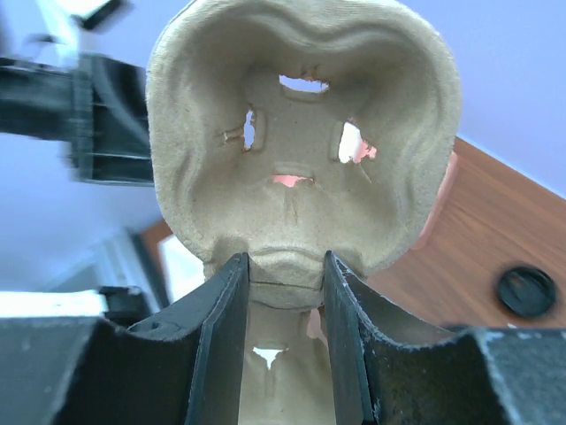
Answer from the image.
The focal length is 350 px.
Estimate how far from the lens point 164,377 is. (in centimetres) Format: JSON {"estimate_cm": 5.2}
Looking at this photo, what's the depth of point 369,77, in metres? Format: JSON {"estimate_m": 0.131}
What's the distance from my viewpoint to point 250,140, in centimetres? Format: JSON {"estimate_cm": 15.5}
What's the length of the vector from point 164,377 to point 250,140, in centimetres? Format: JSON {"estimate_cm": 11.9}
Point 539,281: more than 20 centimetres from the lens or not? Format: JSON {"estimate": true}
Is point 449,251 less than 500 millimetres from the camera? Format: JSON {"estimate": false}
